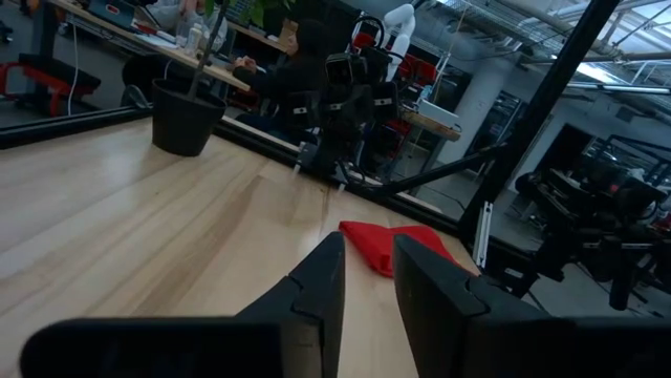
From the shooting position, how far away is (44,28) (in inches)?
96.56

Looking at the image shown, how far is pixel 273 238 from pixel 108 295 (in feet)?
0.691

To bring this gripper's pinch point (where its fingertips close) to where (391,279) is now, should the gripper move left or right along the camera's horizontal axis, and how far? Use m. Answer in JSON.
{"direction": "right", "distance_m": 0.068}

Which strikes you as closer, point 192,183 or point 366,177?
point 192,183

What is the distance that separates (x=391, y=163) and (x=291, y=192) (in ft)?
9.411

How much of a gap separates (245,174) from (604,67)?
6.199m

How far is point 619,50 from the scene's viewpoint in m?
4.444

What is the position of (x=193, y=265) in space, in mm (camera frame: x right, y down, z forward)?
(-150, 75, 351)

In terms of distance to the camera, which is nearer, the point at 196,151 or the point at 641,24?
the point at 196,151

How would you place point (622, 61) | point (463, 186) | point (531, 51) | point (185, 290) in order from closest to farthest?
1. point (185, 290)
2. point (463, 186)
3. point (622, 61)
4. point (531, 51)

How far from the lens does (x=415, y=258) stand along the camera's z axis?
0.279 ft

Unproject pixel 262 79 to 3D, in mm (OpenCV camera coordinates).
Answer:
(-452, -680, 2035)

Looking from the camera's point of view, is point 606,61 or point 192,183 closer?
point 192,183

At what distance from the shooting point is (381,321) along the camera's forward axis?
1.293 feet

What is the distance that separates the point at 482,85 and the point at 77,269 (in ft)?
19.098

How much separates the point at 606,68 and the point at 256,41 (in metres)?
5.077

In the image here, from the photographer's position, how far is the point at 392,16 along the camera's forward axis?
7.091ft

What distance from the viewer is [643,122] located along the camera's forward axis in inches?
195.02

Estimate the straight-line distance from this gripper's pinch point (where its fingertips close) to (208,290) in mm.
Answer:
269

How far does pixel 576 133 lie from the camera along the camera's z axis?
17.053 feet

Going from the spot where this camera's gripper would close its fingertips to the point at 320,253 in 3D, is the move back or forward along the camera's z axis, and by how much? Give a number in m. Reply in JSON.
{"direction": "back", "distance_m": 0.020}

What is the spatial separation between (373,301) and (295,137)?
5.514 ft

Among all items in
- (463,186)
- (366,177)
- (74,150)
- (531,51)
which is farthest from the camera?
(531,51)

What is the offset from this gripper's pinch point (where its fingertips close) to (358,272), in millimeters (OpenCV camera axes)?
(18, 92, 362)

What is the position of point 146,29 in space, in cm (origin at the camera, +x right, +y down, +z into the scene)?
(-124.0, -105.2, 217.5)

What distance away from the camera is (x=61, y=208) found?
0.344 metres

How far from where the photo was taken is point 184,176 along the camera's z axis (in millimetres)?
514
